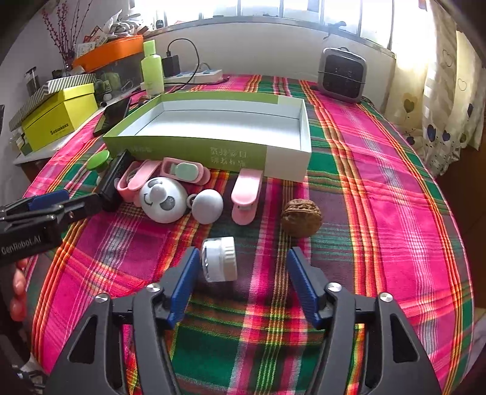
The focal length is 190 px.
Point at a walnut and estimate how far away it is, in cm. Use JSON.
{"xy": [300, 217], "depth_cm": 12.2}
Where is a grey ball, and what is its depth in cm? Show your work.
Location: (208, 204)
Edge pixels: (195, 219), (220, 194)
Apparent size = sqrt((220 - 195)**2 + (219 - 194)**2) = 35 px
True size ~ 2.6 cm
Depth = focal length * true size / apparent size = 190 * 2.6 / 35 = 14.1 cm
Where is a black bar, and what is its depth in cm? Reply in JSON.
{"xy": [113, 185], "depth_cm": 14.7}
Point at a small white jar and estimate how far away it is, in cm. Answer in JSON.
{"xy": [218, 258], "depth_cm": 10.0}
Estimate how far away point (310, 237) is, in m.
0.135
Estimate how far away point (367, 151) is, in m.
0.214
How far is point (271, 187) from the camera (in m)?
0.168
